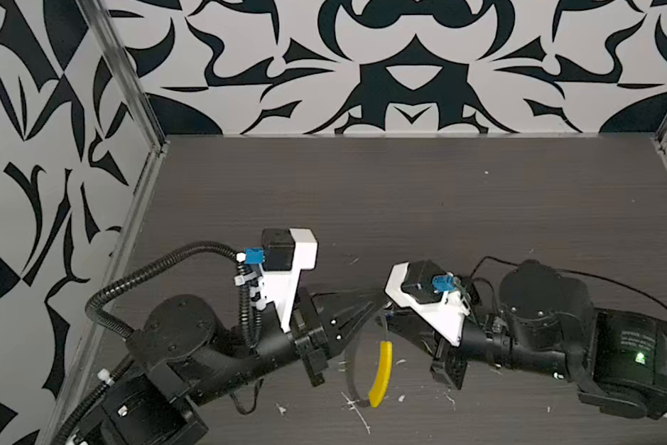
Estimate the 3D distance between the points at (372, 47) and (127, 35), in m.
0.48
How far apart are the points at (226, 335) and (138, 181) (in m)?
0.86
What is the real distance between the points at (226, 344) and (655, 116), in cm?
112.5
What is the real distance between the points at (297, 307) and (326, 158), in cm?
75.8
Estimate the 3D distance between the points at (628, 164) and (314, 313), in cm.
95.6
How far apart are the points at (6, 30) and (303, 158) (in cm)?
59.1
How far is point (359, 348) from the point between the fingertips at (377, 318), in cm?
4.3
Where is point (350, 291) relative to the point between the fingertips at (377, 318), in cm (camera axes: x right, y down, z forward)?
-2.6, -4.0, -5.3
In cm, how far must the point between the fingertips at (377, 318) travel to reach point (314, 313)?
10.5
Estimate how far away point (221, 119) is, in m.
1.24
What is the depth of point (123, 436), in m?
0.46
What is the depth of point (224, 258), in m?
0.48
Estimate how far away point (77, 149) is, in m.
0.98
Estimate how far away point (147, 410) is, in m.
0.47
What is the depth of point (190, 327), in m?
0.44
